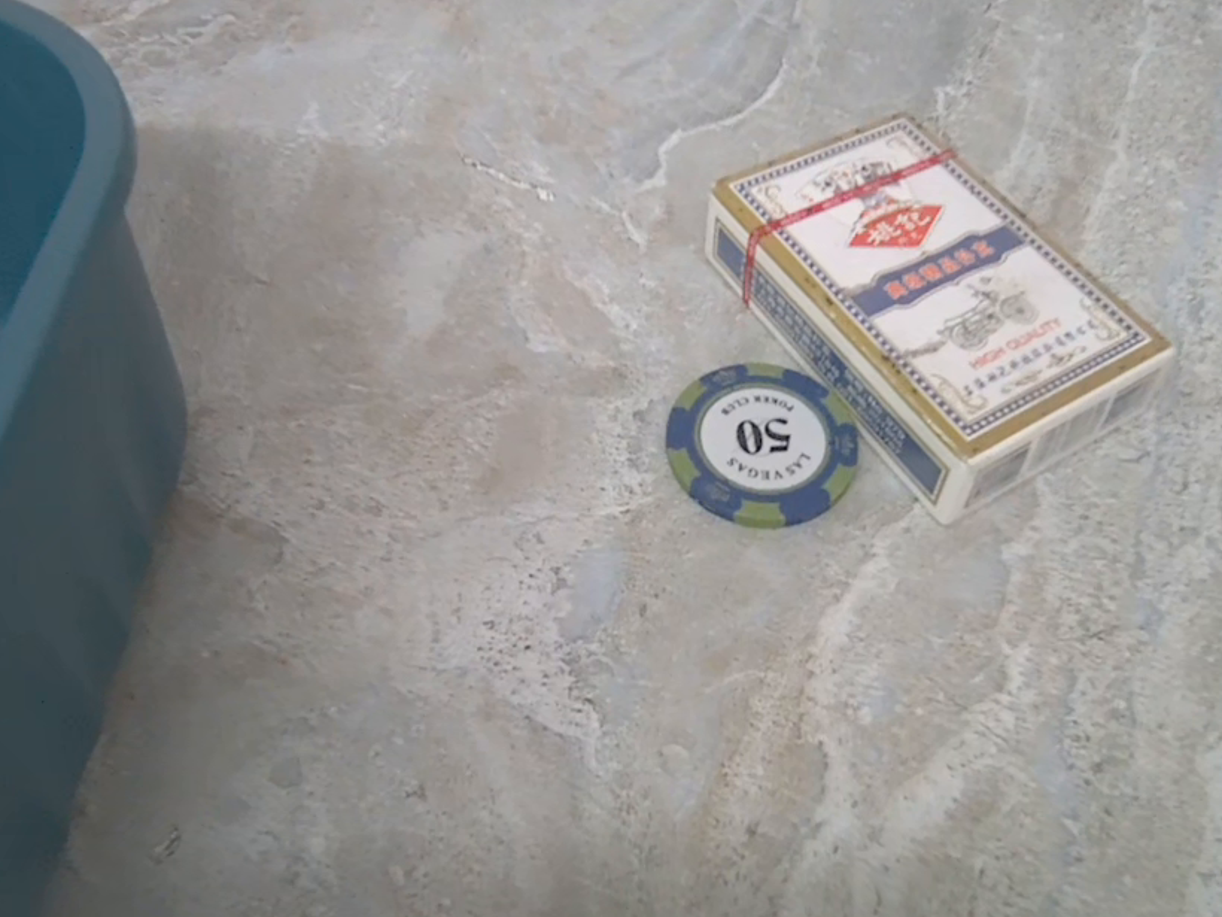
### is the poker chip at (756, 436) thinner than 1.9 cm across
True or false?
false

### How far away does the poker chip at (756, 436) sit from the point where this was shot? [centimeters] Leave out the unit.
20.8

